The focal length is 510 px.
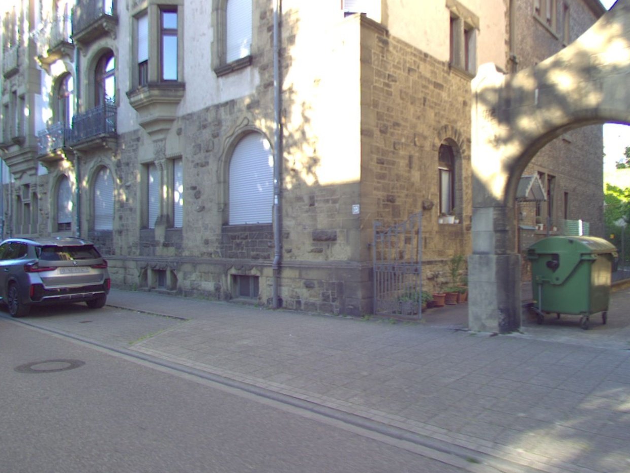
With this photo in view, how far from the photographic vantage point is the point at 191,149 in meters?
13.1

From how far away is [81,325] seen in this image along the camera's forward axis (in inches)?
381

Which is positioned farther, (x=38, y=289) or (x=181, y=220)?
(x=181, y=220)

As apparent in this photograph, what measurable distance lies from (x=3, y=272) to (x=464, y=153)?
10501mm

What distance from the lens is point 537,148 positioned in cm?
746

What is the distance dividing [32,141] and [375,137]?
16158 mm

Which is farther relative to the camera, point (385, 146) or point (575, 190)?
point (575, 190)

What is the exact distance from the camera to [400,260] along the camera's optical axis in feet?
34.0

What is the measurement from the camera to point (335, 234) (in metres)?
9.74

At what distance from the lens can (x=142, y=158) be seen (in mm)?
14925

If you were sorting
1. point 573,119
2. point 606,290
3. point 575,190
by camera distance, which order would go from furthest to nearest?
point 575,190
point 606,290
point 573,119

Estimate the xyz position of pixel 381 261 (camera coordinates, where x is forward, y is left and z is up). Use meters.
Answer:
(9.83, -1.30, -0.47)

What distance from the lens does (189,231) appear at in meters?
13.2

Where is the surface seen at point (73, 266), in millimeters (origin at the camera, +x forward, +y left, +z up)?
(10655, 5001, -611)

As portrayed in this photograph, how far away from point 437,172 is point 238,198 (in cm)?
470

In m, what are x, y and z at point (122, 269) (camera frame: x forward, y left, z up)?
(15.43, 5.79, -0.96)

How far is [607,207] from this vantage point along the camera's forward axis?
23579mm

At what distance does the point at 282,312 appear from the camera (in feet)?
34.3

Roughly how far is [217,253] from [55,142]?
32.9 feet

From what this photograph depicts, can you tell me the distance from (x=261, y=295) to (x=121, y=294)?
229 inches

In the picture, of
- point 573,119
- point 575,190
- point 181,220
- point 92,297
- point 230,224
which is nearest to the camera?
point 573,119

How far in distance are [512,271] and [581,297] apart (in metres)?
1.20

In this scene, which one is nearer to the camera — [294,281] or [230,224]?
[294,281]
